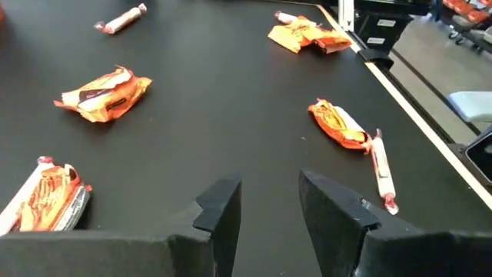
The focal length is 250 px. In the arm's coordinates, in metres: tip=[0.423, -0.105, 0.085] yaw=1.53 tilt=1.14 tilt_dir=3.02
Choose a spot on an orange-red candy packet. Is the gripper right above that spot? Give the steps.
Orange-red candy packet: at (106, 97)
Going straight down, the gripper lands at: (241, 256)
Offset right in the image ≈ -0.126 m
Offset up in the image ≈ 0.116 m
Image right, in the arm's axes = (cos(yaw), sin(yaw)) = (cos(1.53), sin(1.53)) = (0.041, 0.999)
Image up, in the arm's axes = (-sin(yaw), cos(yaw)) = (-0.999, 0.041)
Move = offset right × image right + offset up × image up = -0.126 × (0.041, 0.999) + 0.116 × (-0.999, 0.041) = (-0.121, -0.121) m
Target = tip + move = (0.423, -0.105) + (-0.121, -0.121) = (0.302, -0.226) m
Length of the move = √((-0.121)² + (-0.121)²) = 0.171 m
Lined up (within 0.02 m)? 0.171 ≥ 0.02, so no
